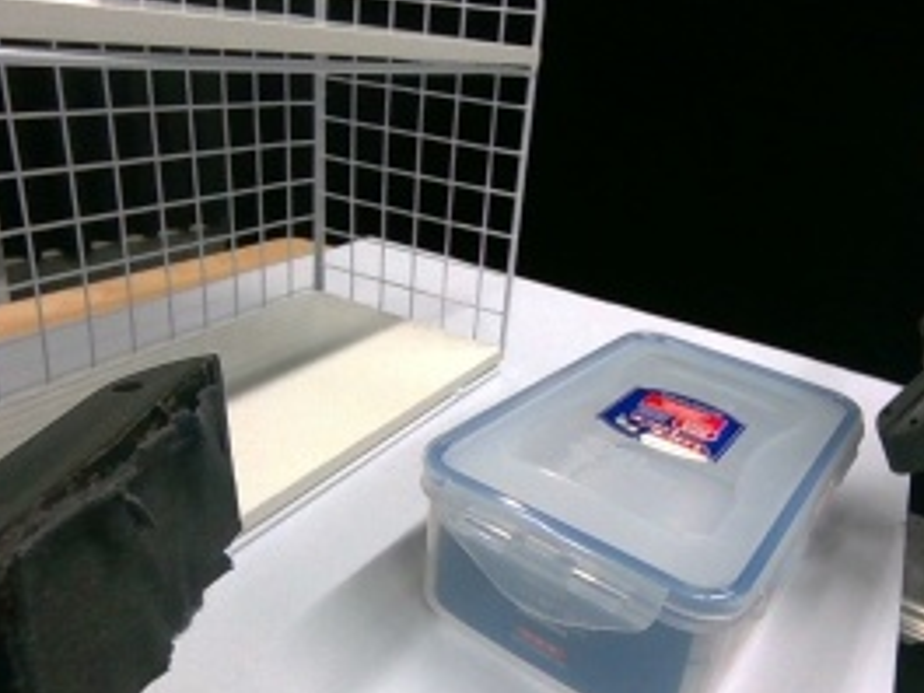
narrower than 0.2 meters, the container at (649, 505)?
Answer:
Yes.
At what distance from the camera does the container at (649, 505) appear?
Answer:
0.257 meters.
